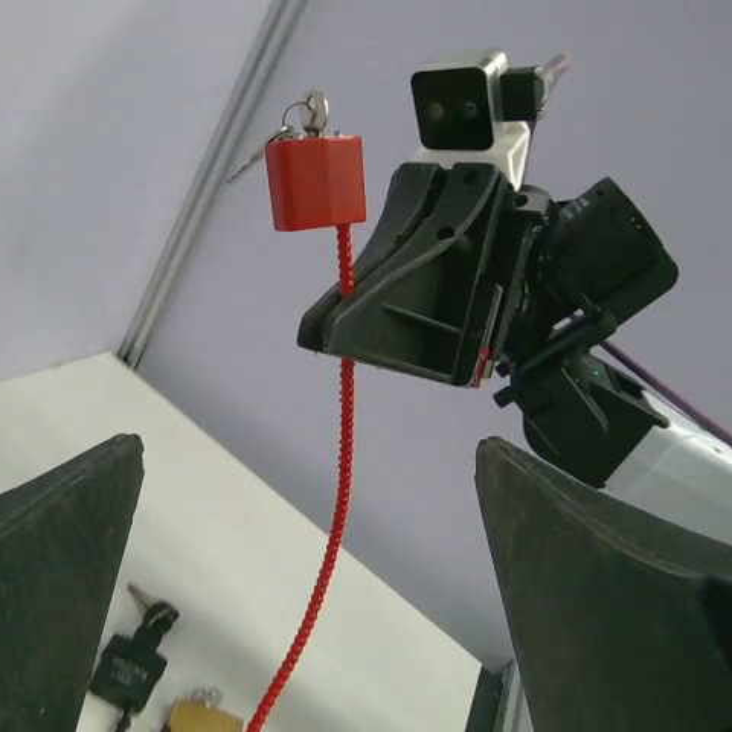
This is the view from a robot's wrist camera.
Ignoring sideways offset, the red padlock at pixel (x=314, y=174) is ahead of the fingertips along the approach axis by 10 centimetres.
